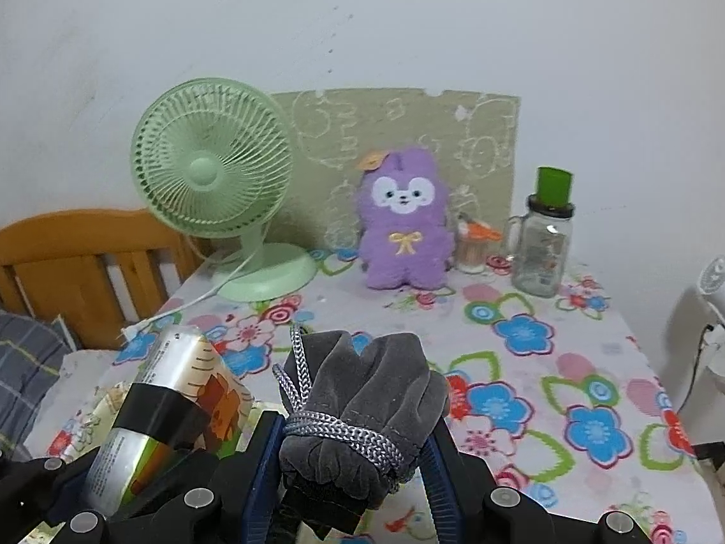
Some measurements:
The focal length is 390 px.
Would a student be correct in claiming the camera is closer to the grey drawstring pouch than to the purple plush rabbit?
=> Yes
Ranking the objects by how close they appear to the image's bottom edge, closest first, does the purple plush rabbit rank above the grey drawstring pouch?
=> No
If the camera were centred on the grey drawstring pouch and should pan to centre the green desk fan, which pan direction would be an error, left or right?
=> Right
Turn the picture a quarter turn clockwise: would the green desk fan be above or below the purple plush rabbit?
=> Above
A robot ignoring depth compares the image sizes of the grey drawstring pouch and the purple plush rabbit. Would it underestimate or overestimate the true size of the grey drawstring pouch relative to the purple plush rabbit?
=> Overestimate
